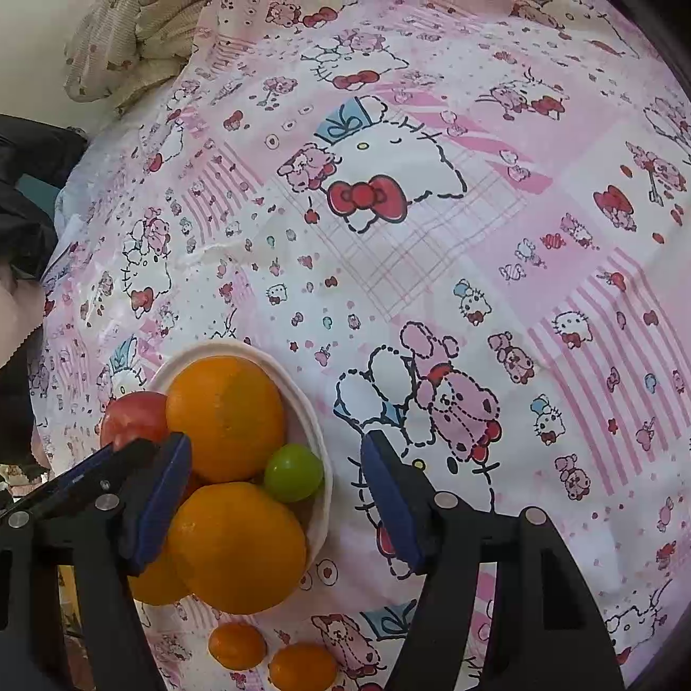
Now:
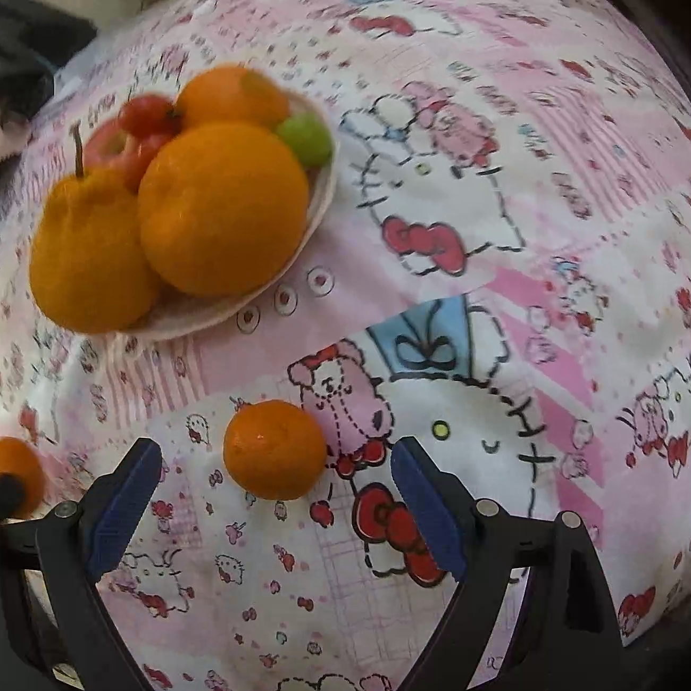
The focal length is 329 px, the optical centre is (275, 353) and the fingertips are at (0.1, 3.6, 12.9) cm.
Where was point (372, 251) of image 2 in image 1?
[367, 555]
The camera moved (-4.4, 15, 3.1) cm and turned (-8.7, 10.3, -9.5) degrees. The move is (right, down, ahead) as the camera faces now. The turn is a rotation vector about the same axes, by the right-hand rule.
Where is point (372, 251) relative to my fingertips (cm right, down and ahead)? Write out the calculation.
Match in image 1: (367, 555)
Lens distortion: too large to triangulate
Estimated depth ≈ 15.5 cm
Right of the camera ≈ 4.9 cm
Down from the camera ≈ -5.1 cm
From the fingertips = (right, down, depth) - fingertips = (4.9, -5.1, 15.5) - (0.1, 3.6, 12.9) = (4.8, -8.7, 2.6) cm
Between the fingers? no
